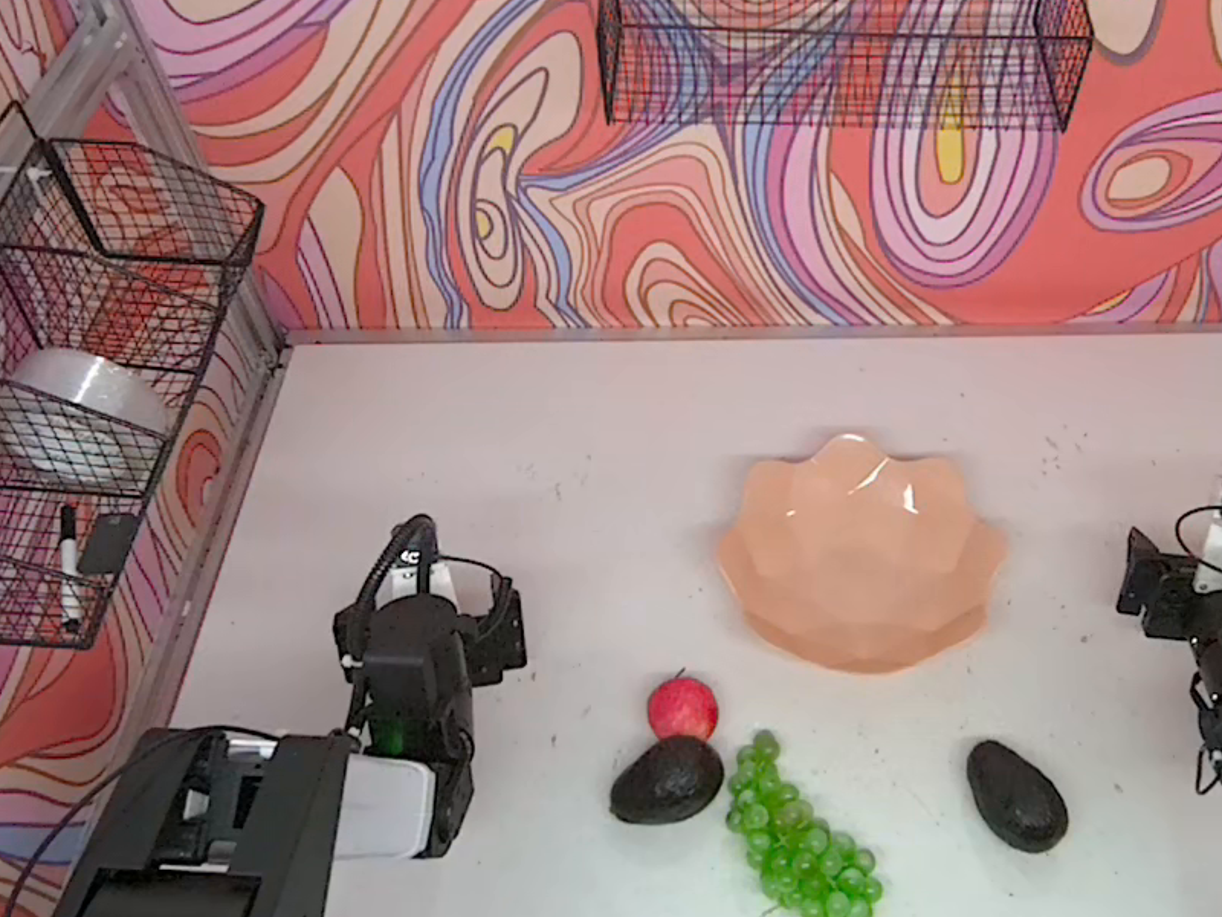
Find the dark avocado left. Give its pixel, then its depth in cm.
(669, 780), 85.4 cm
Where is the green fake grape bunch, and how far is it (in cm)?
(825, 876), 82.2 cm
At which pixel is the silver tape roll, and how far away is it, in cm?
(135, 399), 75.3 cm
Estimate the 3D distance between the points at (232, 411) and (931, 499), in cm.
75.2
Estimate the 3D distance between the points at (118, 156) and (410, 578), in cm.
38.7
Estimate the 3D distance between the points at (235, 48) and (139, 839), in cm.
76.9
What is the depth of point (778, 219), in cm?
117.6
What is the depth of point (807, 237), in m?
1.193
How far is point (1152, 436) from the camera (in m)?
1.153
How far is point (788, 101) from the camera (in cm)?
107.5
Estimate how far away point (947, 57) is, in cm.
104.5
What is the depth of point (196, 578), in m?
1.087
